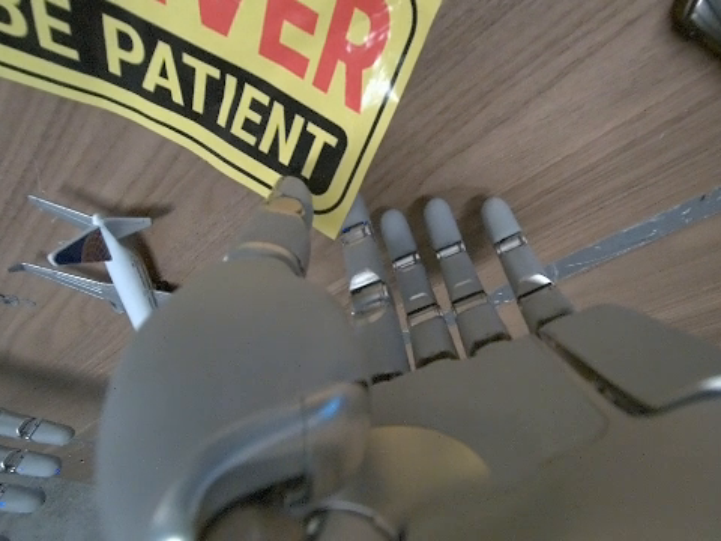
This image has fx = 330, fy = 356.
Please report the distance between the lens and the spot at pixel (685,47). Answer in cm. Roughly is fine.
Approx. 12 cm.
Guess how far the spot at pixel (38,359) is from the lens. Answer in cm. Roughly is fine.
Approx. 33 cm.
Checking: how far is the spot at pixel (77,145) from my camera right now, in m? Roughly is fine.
Approx. 0.18 m.
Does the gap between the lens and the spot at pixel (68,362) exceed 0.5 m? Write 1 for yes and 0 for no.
0
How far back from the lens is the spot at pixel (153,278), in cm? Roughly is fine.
Approx. 24 cm.
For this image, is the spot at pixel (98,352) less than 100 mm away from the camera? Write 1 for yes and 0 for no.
0
